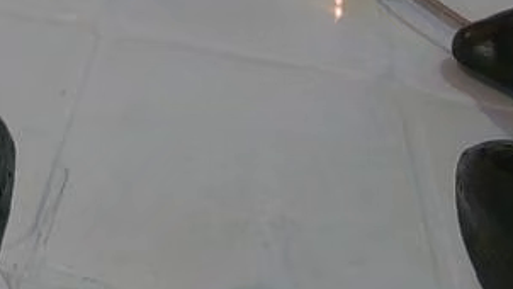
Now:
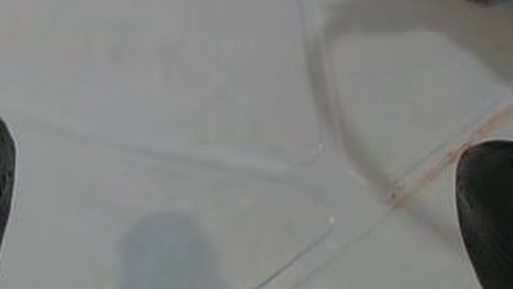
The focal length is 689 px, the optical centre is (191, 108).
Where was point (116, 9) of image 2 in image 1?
[229, 180]
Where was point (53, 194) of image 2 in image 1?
out of view
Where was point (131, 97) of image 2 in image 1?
[248, 280]
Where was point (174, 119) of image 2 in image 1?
out of view
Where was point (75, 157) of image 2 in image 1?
out of view
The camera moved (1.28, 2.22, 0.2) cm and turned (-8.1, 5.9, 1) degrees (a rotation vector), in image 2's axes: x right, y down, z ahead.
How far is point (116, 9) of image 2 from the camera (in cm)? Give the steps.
Same point in image 1: (229, 180)
Lens distortion: small
Corrected for the turn = (229, 180) rotated by (8.1, -5.9, -1) degrees = (158, 82)
Shift in y = 82 - 9 = 73 px
Pixels from centre = 82 - 108 = -26 px
Depth = (focal length * move down - pixels from centre * move ahead) / shift = (689 * 2.22 - (-26) * 0.2) / 73 = (1529.58 - (-5.2)) / 73 = 1534.78 / 73 = 21.0 cm
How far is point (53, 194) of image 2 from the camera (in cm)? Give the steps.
Same point in image 1: out of view, so can't triangulate
Estimated depth: about 16.2 cm
